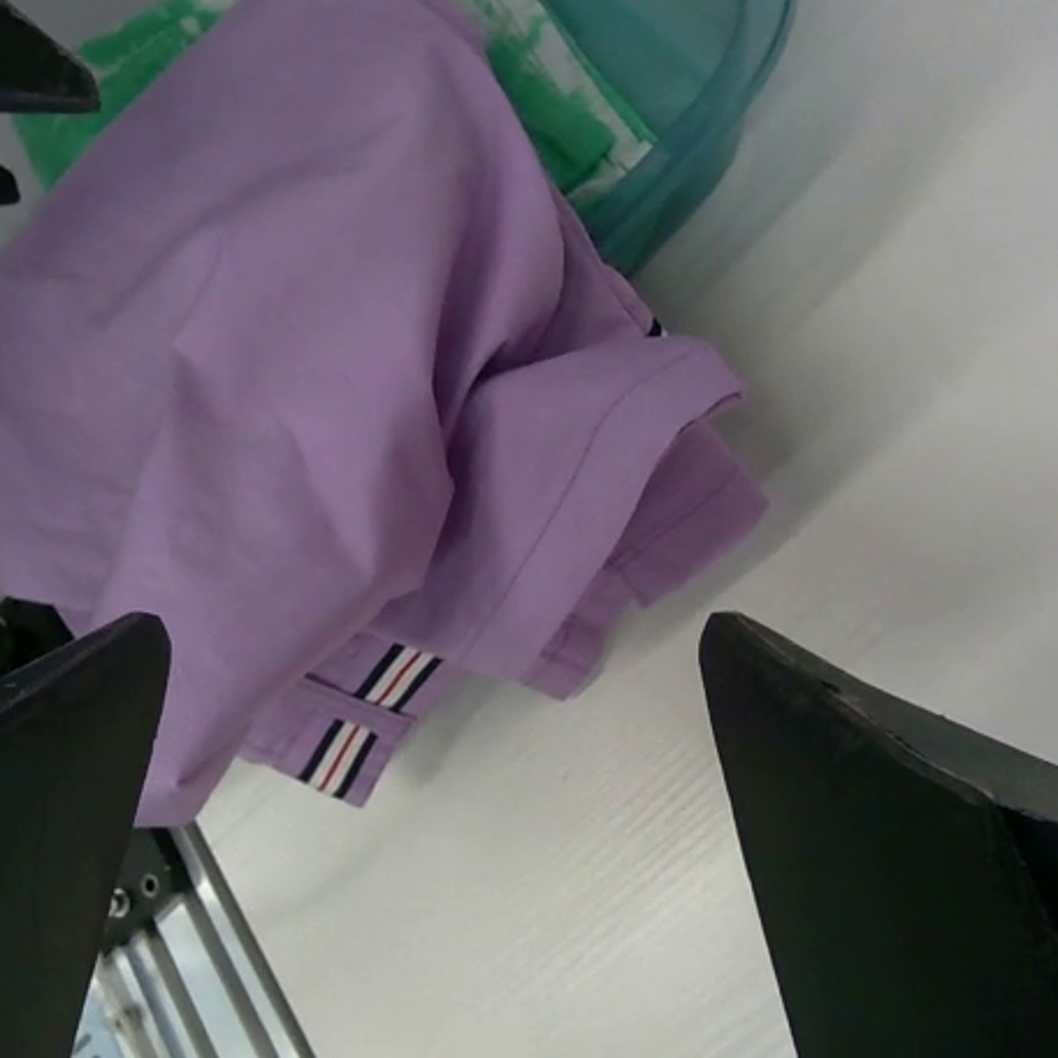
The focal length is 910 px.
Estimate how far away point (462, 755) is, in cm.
38.1
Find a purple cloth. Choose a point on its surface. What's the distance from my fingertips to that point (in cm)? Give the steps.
Where the fingertips would meet: pixel (431, 632), depth ≈ 14.9 cm
Purple cloth: pixel (302, 386), depth ≈ 24.9 cm
Ahead = object depth − fingertip depth = 24.9 − 14.9 = 10.0 cm
Right of the fingertips ≈ -3.8 cm
Down from the fingertips ≈ -5.4 cm
Distance = √(ahead² + right² + down²) = √(10.0² + (-3.8)² + (-5.4)²) = 12.0 cm
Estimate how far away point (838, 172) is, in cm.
35.1
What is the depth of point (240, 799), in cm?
43.0
